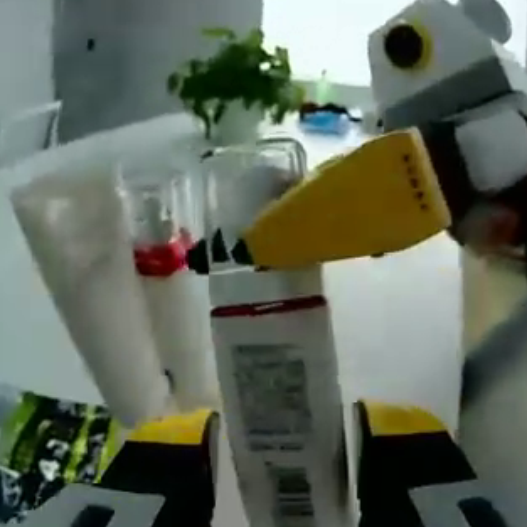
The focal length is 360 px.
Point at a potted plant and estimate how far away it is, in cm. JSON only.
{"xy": [236, 88], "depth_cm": 88.3}
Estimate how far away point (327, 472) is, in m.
0.086
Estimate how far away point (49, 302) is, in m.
0.325
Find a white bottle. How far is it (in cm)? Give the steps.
Pixel: (273, 342)
Edges: (217, 362), (334, 347)
Size in pixels = √((334 - 217)² + (362 - 347)²) = 118 px
Actual size ≈ 2.8 cm
Distance from the camera = focal length × actual size / size in pixels = 360 × 2.8 / 118 = 8.5 cm
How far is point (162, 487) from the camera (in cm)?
6.2
